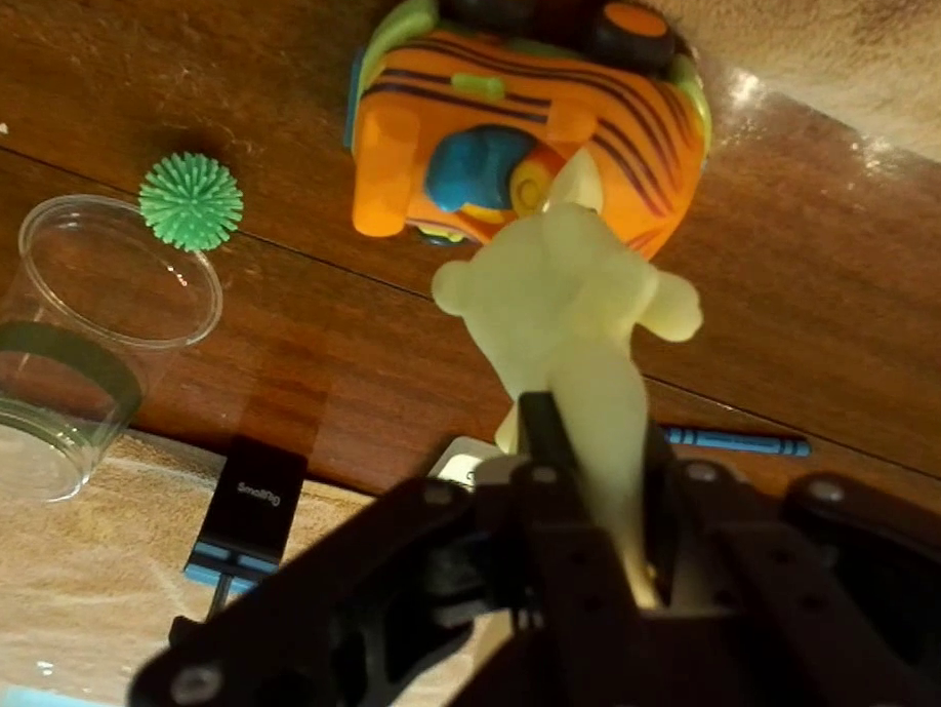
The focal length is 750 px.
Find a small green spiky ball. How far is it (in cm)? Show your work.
Position in the image: (190, 197)
Edge pixels: (139, 202), (242, 202)
Span in pixels = 242 - 139 = 103 px
Physical span ≈ 3.8 cm
Depth = focal length · physical span / span in pixels = 750 · 3.8 / 103 = 27.7 cm
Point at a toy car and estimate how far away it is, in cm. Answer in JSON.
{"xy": [481, 103], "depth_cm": 22.6}
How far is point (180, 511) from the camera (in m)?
0.510
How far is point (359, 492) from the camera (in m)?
0.478
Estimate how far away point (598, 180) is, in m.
0.225
